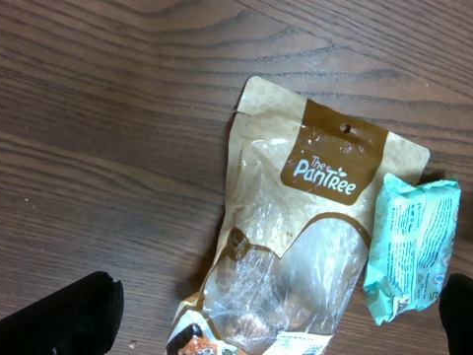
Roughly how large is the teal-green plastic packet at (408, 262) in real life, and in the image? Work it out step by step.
Real size: about 9.4 cm
Opposite edges: (401, 312), (420, 185)
Size in the image = sqrt((420 - 401)^2 + (312 - 185)^2) = 128 px
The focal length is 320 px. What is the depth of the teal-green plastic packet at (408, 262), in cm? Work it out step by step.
Depth = focal length * real size / size in the image = 320 * 9.4 / 128 = 23.5 cm
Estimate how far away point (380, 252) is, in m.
0.230
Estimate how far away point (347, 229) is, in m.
0.242
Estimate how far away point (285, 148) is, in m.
0.213
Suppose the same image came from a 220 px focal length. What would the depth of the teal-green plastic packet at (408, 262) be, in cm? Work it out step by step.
Depth = focal length * real size / size in the image = 220 * 9.4 / 128 = 16.2 cm
